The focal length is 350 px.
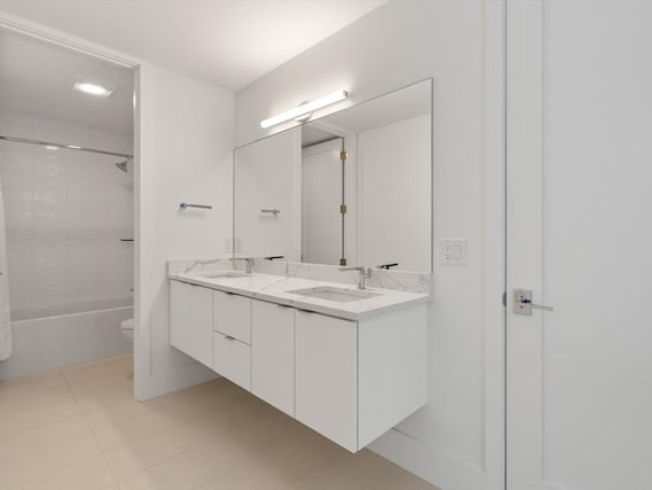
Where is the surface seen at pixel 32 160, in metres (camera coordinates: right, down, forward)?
(-2.88, -0.83, 3.38)

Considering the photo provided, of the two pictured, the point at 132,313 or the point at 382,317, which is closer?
the point at 382,317

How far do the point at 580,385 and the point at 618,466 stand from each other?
0.89 ft

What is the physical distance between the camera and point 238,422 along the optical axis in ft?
7.02

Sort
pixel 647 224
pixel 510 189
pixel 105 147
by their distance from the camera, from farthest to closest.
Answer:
pixel 105 147 → pixel 510 189 → pixel 647 224

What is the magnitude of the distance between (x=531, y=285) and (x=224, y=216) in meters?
2.29

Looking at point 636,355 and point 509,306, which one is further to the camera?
point 509,306

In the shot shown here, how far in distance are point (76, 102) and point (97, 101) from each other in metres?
0.21

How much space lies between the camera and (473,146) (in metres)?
1.50

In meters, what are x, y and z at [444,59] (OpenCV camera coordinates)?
(0.54, -0.85, 1.59)

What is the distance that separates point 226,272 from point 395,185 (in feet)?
5.24

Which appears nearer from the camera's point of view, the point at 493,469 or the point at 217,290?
the point at 493,469

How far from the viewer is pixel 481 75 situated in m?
1.47

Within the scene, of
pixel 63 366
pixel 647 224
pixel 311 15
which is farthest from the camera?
pixel 63 366

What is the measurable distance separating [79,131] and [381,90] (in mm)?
3436

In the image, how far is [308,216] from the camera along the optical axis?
231 centimetres

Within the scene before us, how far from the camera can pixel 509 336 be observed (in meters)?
1.41

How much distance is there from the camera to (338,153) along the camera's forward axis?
2.10m

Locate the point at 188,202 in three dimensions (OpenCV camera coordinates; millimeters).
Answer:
(-1063, -328, 2665)

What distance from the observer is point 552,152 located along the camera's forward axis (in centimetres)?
131

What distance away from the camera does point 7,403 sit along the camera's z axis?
92.2 inches

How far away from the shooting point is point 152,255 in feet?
8.13

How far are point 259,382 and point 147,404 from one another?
1177 mm
